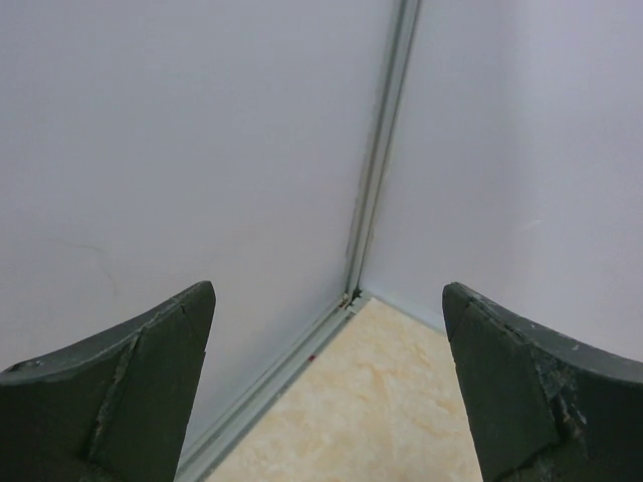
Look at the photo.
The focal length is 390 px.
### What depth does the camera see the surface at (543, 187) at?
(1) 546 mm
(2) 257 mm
(1) 546 mm

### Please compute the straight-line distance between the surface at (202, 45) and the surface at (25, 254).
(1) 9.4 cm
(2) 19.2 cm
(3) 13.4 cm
(2) 19.2 cm

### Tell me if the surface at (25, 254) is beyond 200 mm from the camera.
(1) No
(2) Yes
(2) Yes

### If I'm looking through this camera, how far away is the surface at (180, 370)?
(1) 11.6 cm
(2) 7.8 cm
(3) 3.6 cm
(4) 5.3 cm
(1) 11.6 cm

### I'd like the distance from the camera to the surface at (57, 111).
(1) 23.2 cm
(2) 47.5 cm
(1) 23.2 cm

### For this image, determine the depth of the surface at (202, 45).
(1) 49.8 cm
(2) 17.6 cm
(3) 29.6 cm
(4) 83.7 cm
(3) 29.6 cm

